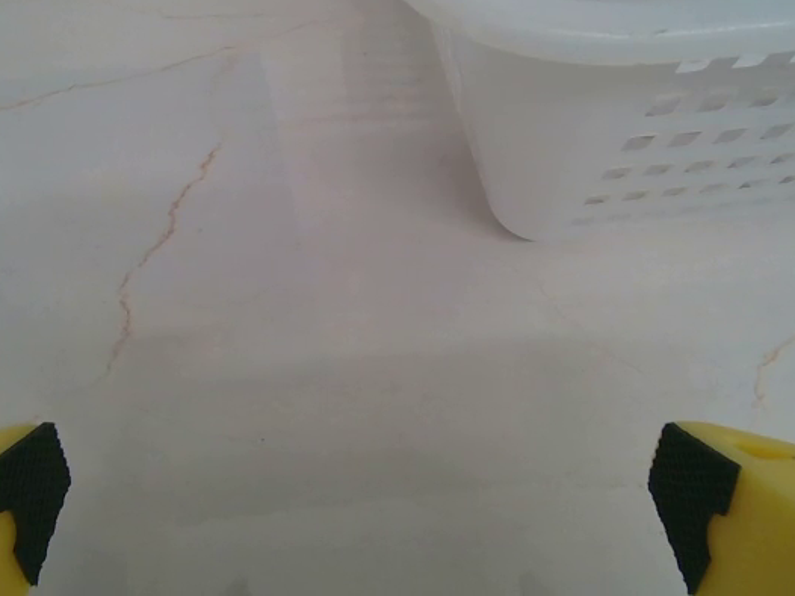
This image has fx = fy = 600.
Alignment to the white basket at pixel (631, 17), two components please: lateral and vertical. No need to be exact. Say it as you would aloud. Right four centimetres and up six centimetres
